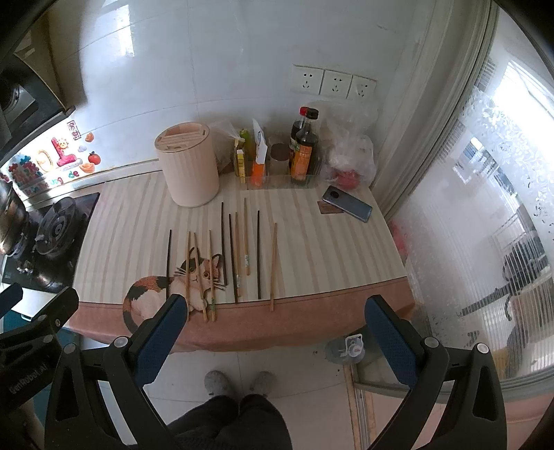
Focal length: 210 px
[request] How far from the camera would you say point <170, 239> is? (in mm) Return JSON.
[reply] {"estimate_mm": 601}
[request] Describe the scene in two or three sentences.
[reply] A light wood-patterned countertop holds a scattered group of dark and light brown sticks that look like chopsticks, with a pale ribbed cylindrical container, several bottles and a plastic bag near the tiled wall. A gas stove is on the left, and a window is on the right. Black gripper parts show at the bottom corners, and a person's legs and feet are visible below the counter.
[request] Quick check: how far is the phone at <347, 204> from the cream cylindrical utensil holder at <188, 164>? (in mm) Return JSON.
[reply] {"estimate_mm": 549}
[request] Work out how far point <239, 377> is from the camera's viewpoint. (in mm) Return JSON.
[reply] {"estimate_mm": 1145}
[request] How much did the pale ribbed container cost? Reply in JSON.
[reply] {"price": null, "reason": "The photo doesn't show what the container cost, so I can't tell."}
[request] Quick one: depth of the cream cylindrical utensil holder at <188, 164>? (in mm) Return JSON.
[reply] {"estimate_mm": 525}
